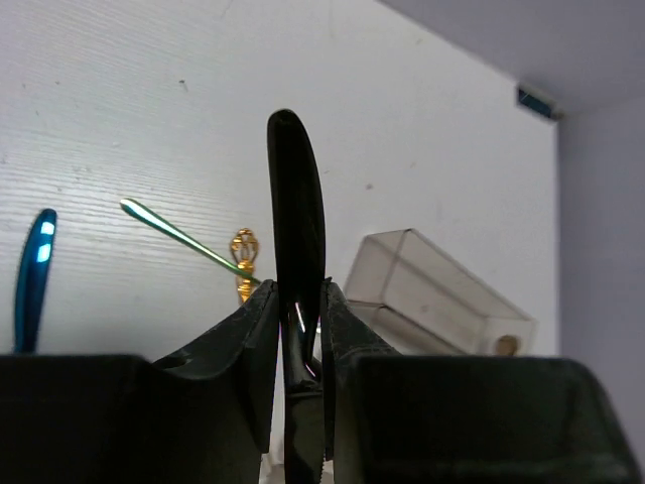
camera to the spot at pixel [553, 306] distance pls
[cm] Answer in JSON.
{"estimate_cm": 60.7}
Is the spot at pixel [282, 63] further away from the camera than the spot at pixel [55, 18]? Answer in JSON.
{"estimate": true}
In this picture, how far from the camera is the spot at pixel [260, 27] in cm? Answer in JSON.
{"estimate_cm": 36.4}
